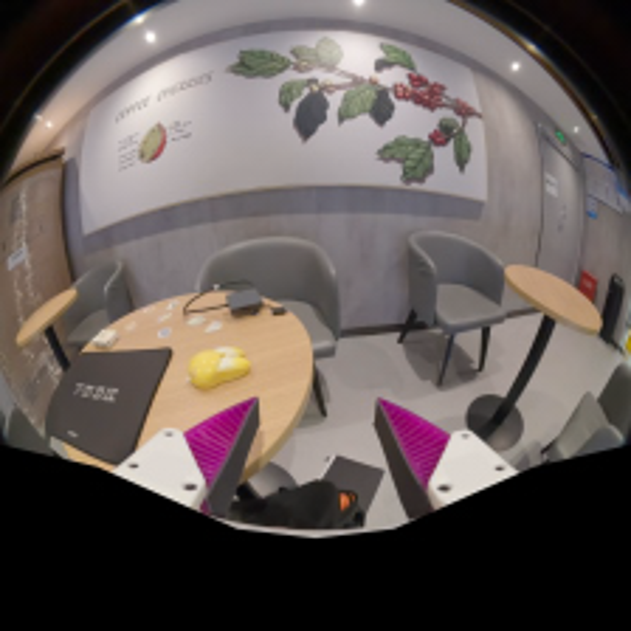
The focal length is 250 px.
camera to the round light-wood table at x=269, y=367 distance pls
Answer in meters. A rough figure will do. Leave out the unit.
0.36
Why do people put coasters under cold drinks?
Coasters catch the moisture that drips off the glass, so it doesn't mark the table.
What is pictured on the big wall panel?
It shows a branch with green leaves and clusters of red berries.
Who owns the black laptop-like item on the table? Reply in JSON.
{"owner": null, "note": "can't tell from the photo"}
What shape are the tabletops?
The tabletops are round.
